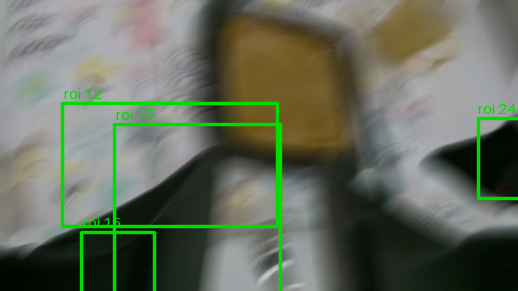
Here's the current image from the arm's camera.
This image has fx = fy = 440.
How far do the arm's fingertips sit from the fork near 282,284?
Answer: Approximately 308 millimeters.
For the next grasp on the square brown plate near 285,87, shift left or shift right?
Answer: Right.
